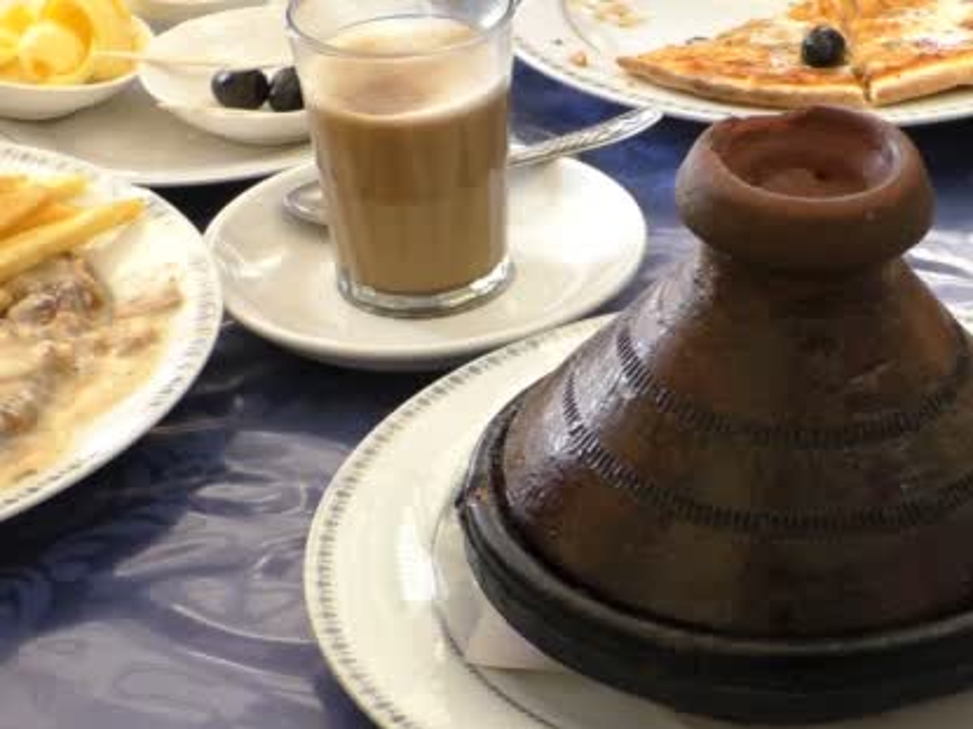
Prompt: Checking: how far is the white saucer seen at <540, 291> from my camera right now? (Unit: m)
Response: 0.900 metres

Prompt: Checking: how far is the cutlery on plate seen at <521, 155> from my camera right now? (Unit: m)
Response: 0.956 metres

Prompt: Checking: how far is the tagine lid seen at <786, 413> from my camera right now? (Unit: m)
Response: 0.657 metres

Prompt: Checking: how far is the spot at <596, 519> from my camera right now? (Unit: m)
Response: 0.671 metres

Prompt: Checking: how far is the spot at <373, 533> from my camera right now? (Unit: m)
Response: 0.734 metres

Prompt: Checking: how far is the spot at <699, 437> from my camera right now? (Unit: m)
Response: 0.661 metres

